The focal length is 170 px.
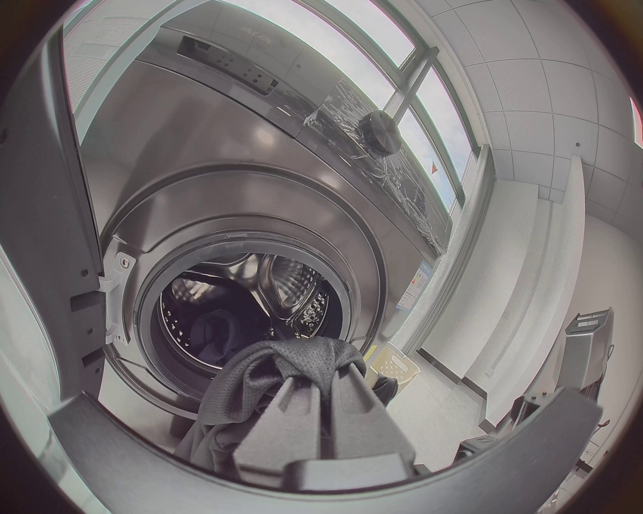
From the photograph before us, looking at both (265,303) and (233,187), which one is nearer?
(233,187)

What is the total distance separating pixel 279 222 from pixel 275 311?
1.460ft

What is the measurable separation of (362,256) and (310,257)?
8.4 centimetres

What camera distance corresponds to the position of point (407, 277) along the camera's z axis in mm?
304

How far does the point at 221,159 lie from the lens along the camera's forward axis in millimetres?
132

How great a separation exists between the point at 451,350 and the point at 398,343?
0.77 m

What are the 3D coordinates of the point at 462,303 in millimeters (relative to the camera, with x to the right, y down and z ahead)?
(1752, 582, 1745)

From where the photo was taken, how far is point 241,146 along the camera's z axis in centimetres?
13.4

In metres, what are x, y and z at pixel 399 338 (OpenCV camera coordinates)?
(0.866, 0.896, 1.706)

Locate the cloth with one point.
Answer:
(267, 374)

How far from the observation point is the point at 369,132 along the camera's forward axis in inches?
6.54

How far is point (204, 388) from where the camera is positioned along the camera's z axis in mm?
218

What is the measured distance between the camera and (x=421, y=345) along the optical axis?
6.288ft

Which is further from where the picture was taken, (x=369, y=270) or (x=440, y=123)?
(x=440, y=123)

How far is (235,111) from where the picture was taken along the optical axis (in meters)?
0.12

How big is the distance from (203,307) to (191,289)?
0.214 feet

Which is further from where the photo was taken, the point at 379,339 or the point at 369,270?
the point at 379,339

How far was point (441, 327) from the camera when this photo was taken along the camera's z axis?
1.84 metres
